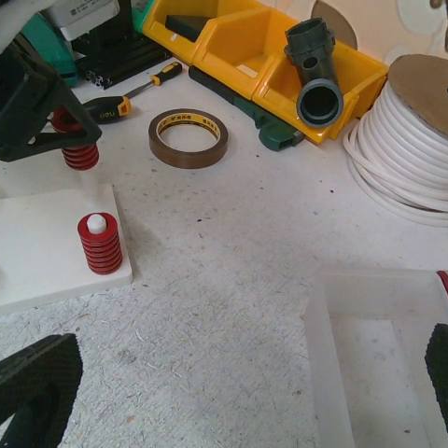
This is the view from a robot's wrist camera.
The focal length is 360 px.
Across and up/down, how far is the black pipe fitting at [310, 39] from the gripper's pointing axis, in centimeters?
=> You'd move 7 cm to the right and 7 cm up.
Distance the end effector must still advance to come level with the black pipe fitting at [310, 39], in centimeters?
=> Roughly 44 cm ahead of the tips.
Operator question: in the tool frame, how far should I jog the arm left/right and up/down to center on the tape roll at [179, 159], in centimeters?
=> The sideways and vertical offset from the gripper's axis to the tape roll at [179, 159] is 8 cm to the left and 5 cm down.
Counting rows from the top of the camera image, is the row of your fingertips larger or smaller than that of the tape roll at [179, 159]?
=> The row number is larger for the fingertips.
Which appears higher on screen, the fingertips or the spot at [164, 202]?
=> In the 2D image, the spot at [164, 202] appears higher than the fingertips.
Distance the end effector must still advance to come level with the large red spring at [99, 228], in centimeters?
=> Roughly 18 cm ahead of the tips.
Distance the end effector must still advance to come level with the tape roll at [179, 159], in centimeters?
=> Roughly 34 cm ahead of the tips.
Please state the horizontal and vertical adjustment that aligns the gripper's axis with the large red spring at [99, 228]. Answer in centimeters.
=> Aligning the claw with the large red spring at [99, 228] in gripper coordinates takes 12 cm to the left and 6 cm down.
